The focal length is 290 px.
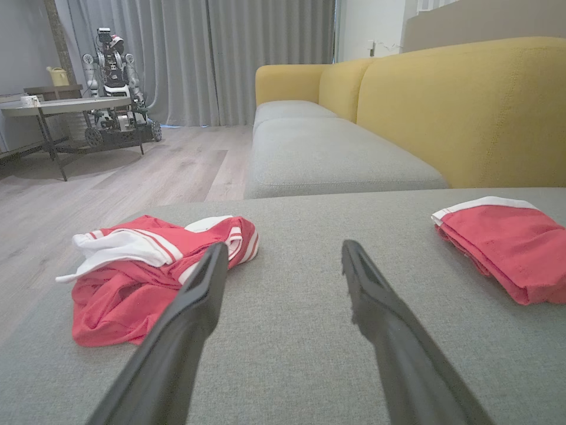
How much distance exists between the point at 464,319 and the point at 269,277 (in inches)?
8.00

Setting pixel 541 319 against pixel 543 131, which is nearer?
pixel 541 319

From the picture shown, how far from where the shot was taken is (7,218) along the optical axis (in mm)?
1375

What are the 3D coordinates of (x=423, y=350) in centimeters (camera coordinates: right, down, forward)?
(3.0, 3.0, 6.2)

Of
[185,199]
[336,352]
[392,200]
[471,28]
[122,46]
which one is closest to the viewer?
[336,352]

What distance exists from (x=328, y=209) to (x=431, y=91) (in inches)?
27.49

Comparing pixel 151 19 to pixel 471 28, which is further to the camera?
pixel 151 19

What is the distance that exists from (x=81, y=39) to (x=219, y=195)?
3174 mm

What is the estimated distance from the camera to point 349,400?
22.6cm

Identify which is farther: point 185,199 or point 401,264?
point 185,199

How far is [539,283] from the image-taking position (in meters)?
0.262

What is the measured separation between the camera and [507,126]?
66.5 centimetres

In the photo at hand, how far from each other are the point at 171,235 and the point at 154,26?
12.753 feet

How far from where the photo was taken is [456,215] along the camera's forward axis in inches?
13.88

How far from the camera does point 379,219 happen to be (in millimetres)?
448

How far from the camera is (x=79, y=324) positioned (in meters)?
0.262

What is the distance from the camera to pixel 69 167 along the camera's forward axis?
6.955 ft

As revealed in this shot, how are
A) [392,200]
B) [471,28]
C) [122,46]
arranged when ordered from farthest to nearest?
[122,46]
[471,28]
[392,200]

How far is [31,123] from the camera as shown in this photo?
6.816 feet

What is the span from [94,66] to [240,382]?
305.4cm

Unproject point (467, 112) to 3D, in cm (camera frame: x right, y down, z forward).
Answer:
(48.7, -26.4, 74.6)

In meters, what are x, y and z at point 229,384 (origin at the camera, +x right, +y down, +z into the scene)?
(-0.044, 0.140, 0.236)

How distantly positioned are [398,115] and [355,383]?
112.3 cm
